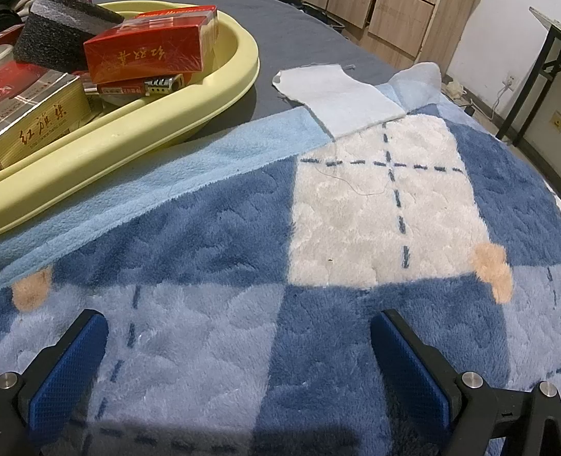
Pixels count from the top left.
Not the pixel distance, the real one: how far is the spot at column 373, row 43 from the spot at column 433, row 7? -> About 0.46 meters.
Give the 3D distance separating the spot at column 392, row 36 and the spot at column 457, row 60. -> About 0.49 meters.
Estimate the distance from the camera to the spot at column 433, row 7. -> About 1.20 meters.
